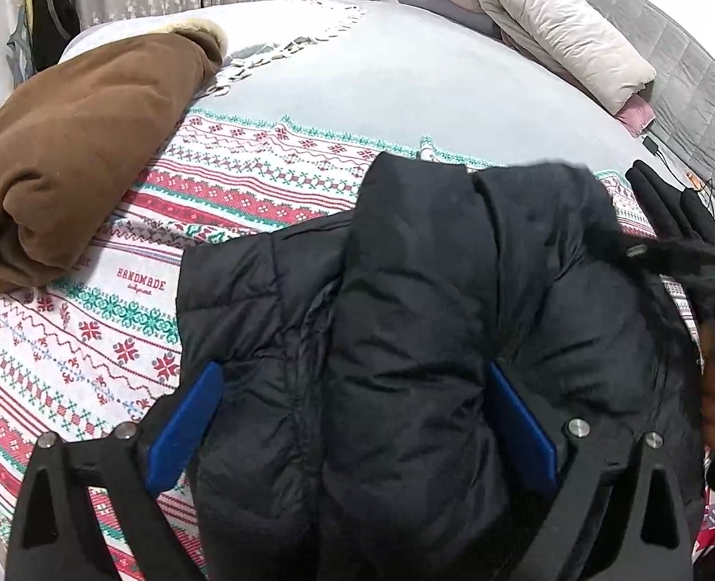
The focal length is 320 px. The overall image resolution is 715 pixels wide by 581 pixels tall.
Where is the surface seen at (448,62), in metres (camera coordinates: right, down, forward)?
(0.187, -0.460, 0.513)

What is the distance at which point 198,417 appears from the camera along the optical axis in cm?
8.6

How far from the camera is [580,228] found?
0.449ft

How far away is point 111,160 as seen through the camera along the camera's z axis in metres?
0.15

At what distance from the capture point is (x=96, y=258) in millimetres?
163

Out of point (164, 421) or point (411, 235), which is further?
point (411, 235)

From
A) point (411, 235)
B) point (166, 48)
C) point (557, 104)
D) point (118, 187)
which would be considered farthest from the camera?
point (557, 104)

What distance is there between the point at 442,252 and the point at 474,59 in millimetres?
756

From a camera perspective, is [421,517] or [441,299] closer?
[421,517]

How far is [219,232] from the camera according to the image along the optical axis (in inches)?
7.47

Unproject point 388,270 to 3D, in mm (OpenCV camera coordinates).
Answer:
(11, -7, 112)

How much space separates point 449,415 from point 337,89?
1.278ft

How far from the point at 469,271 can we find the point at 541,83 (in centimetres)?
87.4

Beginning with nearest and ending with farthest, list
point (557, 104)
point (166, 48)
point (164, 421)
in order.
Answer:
point (164, 421) < point (166, 48) < point (557, 104)

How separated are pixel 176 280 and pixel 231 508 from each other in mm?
131

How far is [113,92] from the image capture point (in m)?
0.17

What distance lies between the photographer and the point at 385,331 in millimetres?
102

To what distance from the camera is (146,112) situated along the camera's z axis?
19.2 centimetres

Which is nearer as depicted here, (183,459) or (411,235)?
(183,459)

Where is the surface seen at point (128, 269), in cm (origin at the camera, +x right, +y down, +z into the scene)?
(-14.3, -1.2, 16.4)

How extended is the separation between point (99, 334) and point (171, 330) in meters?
0.05

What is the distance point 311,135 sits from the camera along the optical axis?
27.6 cm

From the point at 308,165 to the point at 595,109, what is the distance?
994 mm
